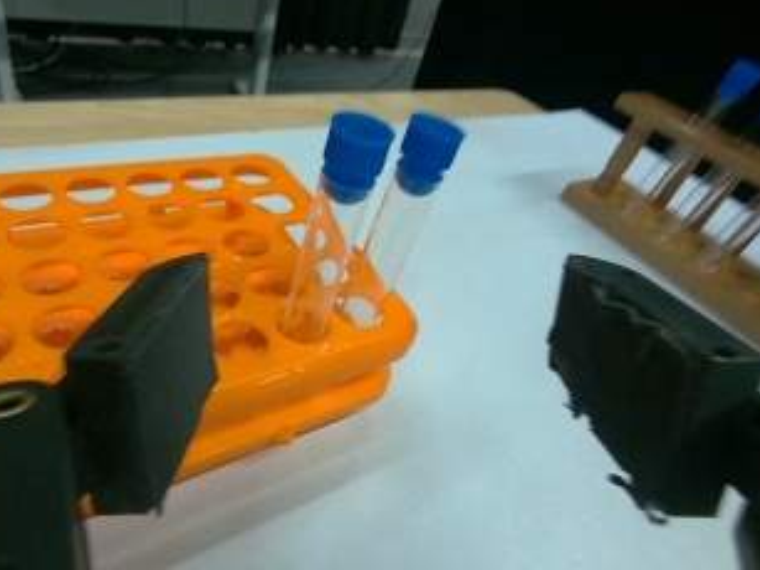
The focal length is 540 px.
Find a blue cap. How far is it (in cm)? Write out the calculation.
Location: (434, 137)
Edge pixels: (406, 191), (441, 120)
Apparent size = sqrt((441 - 406)^2 + (191 - 120)^2) = 79 px
True size: about 2.2 cm
Depth = focal length * true size / apparent size = 540 * 2.2 / 79 = 15.0 cm
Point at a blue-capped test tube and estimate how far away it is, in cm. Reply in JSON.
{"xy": [362, 135], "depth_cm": 12.8}
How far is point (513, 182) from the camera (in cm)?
41.1
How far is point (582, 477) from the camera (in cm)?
21.6
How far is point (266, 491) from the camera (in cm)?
18.0
